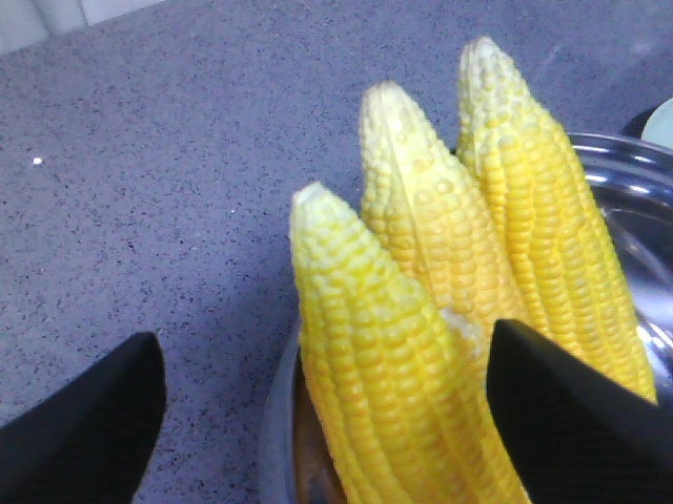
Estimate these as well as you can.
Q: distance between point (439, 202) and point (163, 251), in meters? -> 0.216
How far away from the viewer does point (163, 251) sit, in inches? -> 12.8
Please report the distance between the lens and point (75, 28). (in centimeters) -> 40.8
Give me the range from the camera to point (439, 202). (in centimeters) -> 15.6
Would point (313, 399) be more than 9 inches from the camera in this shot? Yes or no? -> No.
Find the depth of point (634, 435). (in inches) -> 2.9
